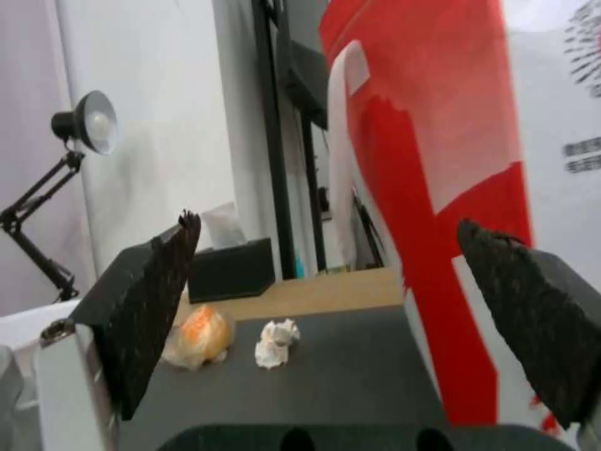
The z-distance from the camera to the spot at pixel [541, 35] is 5.7 inches.
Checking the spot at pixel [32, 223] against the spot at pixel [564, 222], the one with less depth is the spot at pixel [564, 222].
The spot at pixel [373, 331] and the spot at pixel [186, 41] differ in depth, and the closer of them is the spot at pixel [373, 331].
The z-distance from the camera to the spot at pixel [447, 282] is 7.0 inches.
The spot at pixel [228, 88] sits 34.7 inches from the camera.
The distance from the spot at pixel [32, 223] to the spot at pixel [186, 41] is 27.6 inches.
